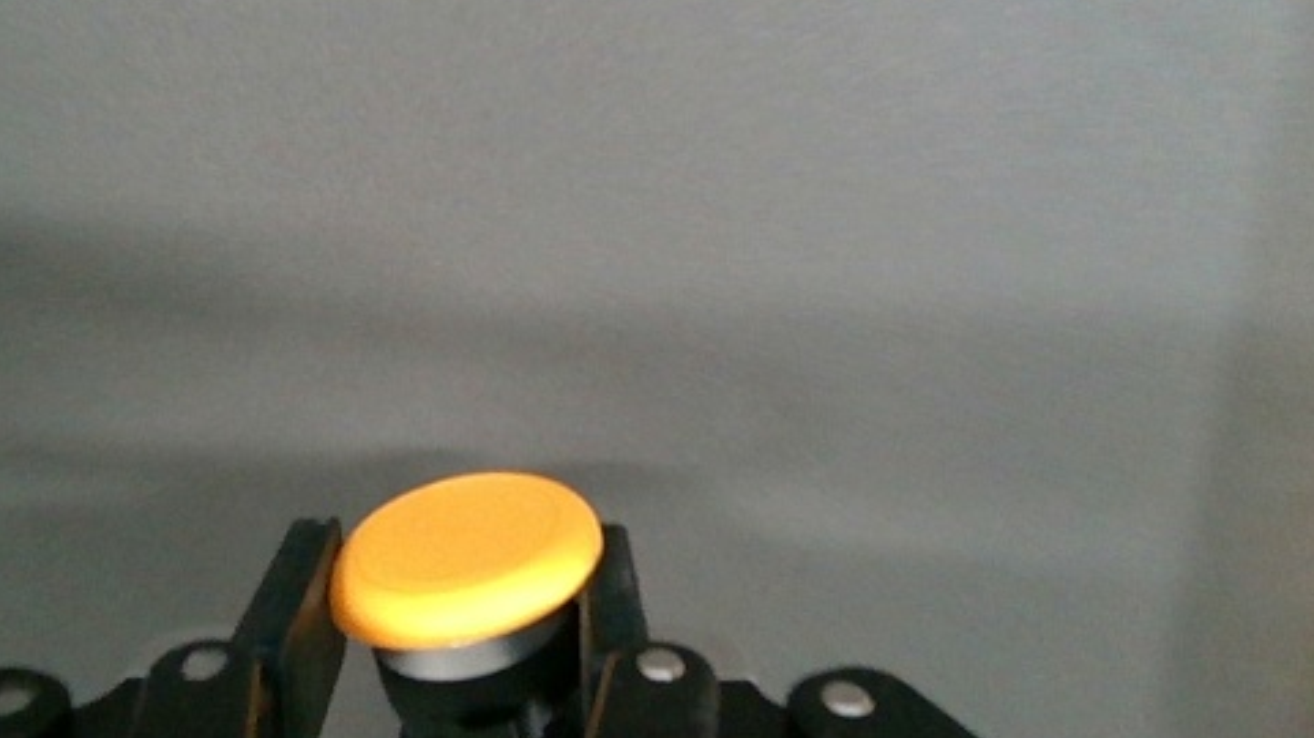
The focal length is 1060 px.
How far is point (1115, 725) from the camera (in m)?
0.21
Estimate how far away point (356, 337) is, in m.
0.19
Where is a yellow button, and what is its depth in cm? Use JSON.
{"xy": [463, 561], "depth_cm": 14.6}
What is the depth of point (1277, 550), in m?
0.20
